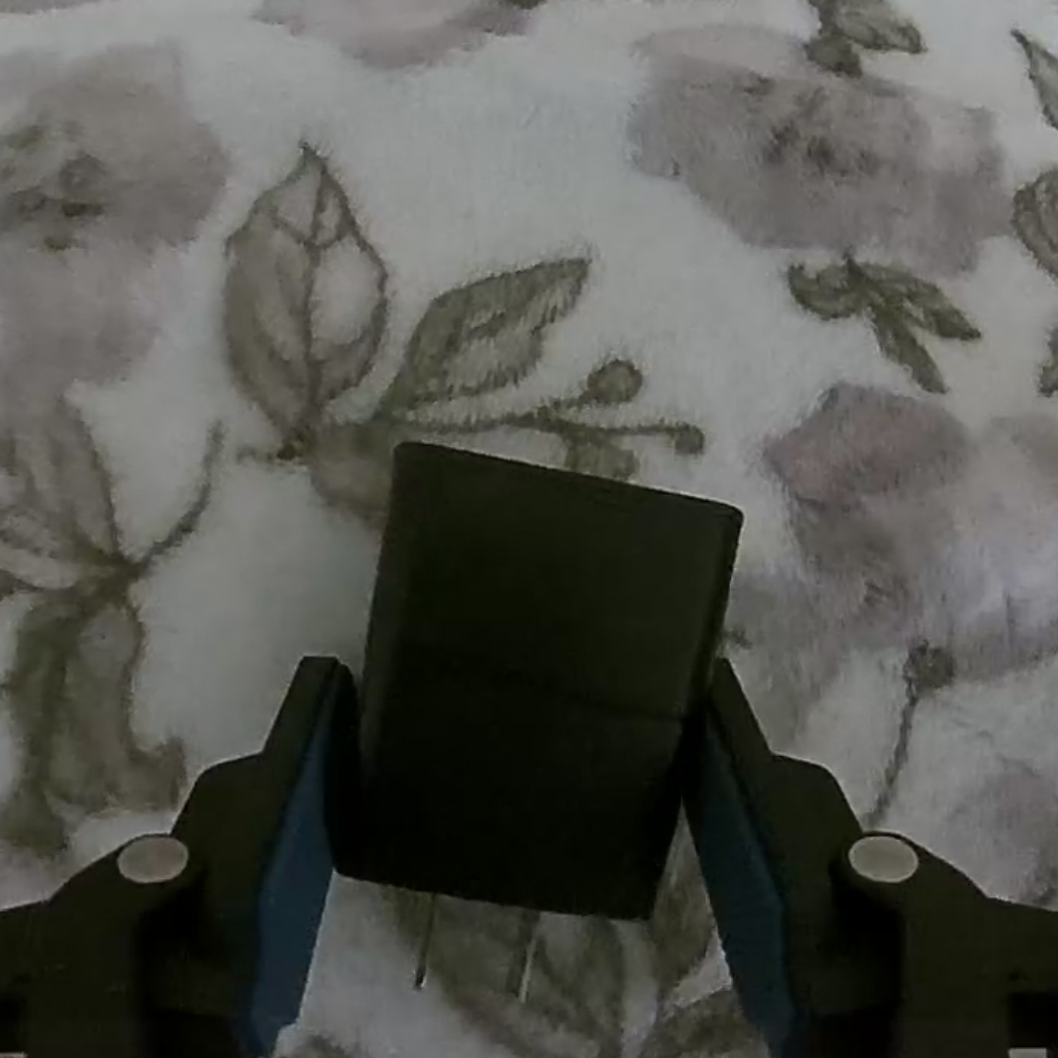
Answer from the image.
Measure the width of the black plug adapter seen at (548, 611) from the image. -> Just about 3.7 centimeters.
depth of the black plug adapter seen at (548, 611) -> Maybe 10.3 centimeters.
